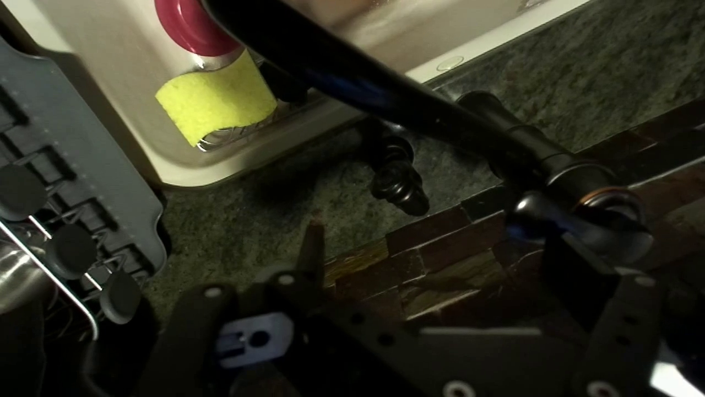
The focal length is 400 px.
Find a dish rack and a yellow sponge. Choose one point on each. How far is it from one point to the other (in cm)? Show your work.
Dish rack: pixel (57, 142), depth ~ 38.5 cm
Yellow sponge: pixel (218, 100), depth ~ 45.5 cm
Offset across the image ~ 14.2 cm
Depth offset = 45.5 - 38.5 = 7.0 cm
Total distance = sqrt(offset across the image**2 + depth offset**2) = sqrt(14.2**2 + 7.0**2) = 15.8 cm
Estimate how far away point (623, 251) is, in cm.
21.2
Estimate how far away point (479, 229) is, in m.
0.425
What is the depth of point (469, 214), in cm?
45.3
